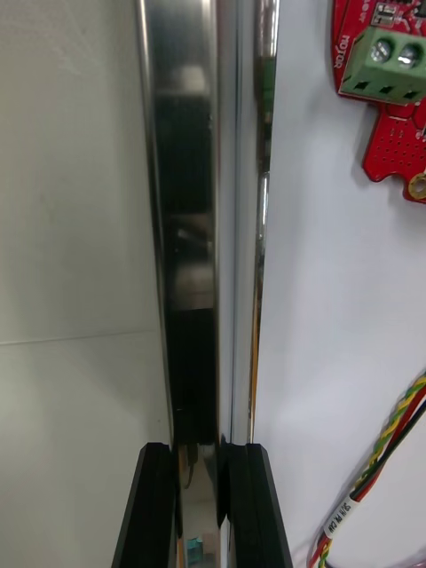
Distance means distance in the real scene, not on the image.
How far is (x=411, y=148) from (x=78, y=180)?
0.262 feet

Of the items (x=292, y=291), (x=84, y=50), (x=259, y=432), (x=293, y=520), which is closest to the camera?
(x=84, y=50)

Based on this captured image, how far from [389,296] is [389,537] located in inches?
4.65

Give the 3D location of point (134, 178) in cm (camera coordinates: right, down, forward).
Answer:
(-1.7, -2.5, 8.5)

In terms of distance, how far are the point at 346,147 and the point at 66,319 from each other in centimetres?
8.7

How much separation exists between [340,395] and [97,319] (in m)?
0.081

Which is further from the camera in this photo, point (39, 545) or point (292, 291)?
point (39, 545)

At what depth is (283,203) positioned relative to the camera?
3.57 inches

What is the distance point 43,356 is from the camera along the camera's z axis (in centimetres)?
10.2

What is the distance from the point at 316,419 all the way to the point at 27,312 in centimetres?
9.7

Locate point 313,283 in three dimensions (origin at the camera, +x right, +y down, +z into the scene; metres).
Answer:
(0.030, 0.000, 0.098)

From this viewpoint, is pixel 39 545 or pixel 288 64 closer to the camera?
pixel 288 64

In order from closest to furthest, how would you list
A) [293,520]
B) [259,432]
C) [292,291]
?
[292,291] → [259,432] → [293,520]

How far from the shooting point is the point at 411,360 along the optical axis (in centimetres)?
11.0

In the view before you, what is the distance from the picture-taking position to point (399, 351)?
0.109 metres

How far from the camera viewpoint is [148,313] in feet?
0.325

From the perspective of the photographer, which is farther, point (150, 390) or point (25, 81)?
point (150, 390)

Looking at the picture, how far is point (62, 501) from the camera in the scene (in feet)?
0.423

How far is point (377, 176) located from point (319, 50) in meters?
0.032

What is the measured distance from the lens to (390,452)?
0.127 metres

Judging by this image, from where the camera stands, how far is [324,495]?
0.135 meters

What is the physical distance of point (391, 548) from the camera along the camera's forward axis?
152mm

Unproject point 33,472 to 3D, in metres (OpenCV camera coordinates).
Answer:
(-0.060, 0.066, 0.121)
